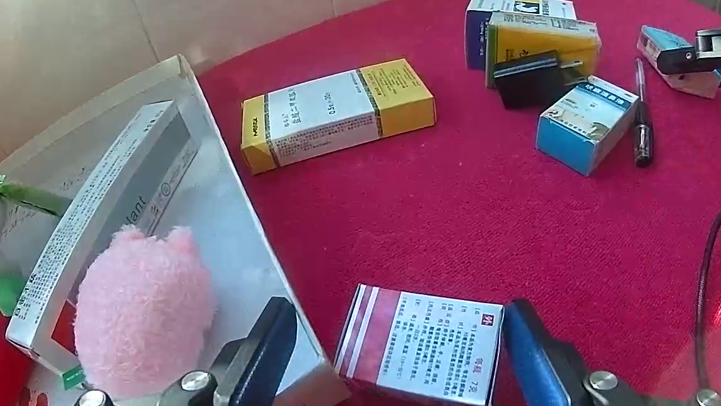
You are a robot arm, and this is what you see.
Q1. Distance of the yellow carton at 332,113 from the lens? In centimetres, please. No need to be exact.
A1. 22 centimetres.

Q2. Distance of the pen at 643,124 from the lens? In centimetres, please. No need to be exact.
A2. 21 centimetres.

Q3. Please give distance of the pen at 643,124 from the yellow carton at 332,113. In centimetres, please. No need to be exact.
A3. 19 centimetres.

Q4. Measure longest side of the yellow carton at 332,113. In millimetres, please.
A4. 115 millimetres.

